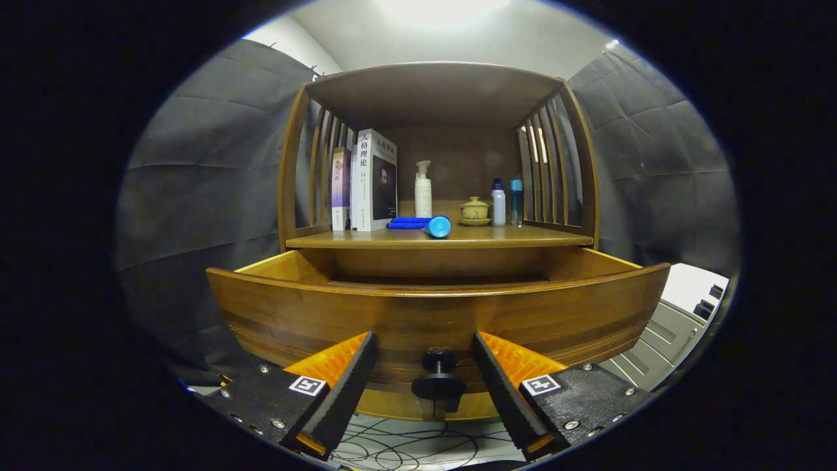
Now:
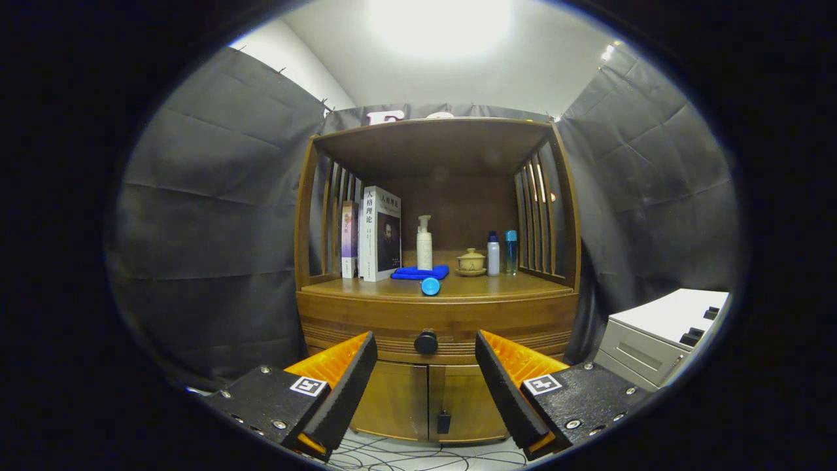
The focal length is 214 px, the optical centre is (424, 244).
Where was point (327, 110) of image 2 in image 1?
[316, 75]
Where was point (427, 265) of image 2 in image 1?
[427, 213]
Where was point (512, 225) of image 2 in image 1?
[516, 177]
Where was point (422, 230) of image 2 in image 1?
[421, 176]
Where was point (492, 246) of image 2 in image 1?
[497, 194]
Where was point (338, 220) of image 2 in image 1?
[328, 167]
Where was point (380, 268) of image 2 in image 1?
[376, 216]
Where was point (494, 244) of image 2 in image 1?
[499, 192]
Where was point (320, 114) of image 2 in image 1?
[308, 79]
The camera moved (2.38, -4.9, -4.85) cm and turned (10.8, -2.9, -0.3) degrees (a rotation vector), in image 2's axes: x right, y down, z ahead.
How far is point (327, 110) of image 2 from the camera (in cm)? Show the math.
Match in image 1: (316, 75)
Lens distortion: too large to triangulate
Depth by eye ~ 133.9 cm
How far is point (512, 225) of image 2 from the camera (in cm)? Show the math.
Match in image 1: (516, 177)
Lens distortion: too large to triangulate
Depth by eye ~ 67.6 cm
